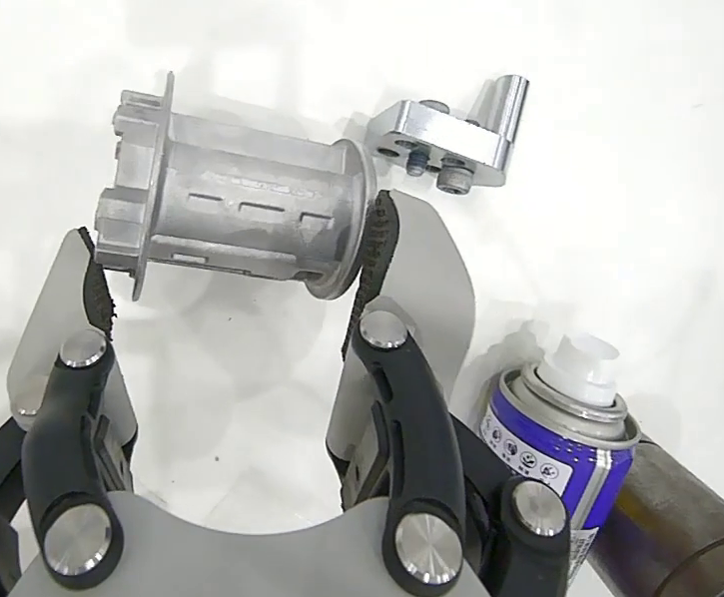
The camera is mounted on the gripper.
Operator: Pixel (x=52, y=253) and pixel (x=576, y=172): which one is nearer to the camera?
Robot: The nearer one is pixel (x=52, y=253).
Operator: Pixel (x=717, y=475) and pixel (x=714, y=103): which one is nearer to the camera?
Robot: The nearer one is pixel (x=714, y=103).
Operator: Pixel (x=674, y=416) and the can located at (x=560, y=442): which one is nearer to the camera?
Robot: The nearer one is the can located at (x=560, y=442).
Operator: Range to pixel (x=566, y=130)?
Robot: Estimated at 6.6 inches.
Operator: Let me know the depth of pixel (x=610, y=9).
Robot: Somewhere near 6.2 inches.
